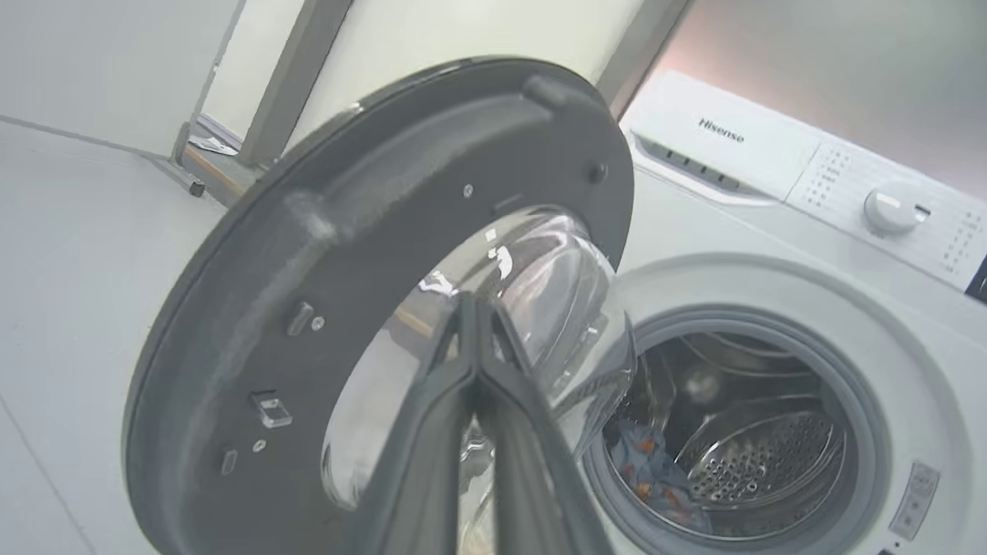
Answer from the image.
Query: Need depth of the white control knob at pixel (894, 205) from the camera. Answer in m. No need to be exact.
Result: Roughly 0.43 m.
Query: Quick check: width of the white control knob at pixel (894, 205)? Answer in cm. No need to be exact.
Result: Roughly 5 cm.
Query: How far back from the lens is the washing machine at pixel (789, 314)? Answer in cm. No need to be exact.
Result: Roughly 49 cm.
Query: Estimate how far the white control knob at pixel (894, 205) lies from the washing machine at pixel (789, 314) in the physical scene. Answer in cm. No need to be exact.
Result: Roughly 15 cm.
